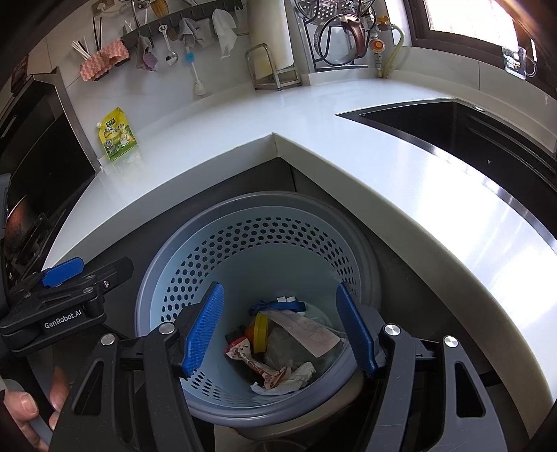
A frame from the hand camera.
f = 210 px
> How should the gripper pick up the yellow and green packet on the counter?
Pinch it gently, without crushing it.
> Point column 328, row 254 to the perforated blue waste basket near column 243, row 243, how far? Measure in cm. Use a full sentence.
Taking depth into account, point column 328, row 254 and the perforated blue waste basket near column 243, row 243 are 13.2 cm apart.
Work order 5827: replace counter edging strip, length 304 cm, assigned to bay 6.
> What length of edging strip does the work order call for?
304 cm
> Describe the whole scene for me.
A round, perforated container with some crumpled wrappers and scraps in it sits below an L-shaped white kitchen counter. Utensils and cloths hang from a rail on the wall, and a dark sink is set into the counter on the right. Parts of a black gripper with blue-tipped fingers reach in from the bottom and left.
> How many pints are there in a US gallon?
There are 8 pints in a US gallon.
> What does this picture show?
It shows a gripper in a kitchen, facing a bin with some litter in it beneath a white countertop.
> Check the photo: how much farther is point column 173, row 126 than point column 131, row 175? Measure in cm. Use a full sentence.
The difference in camera distance, point column 173, row 126 minus point column 131, row 175, is 25.2 cm.
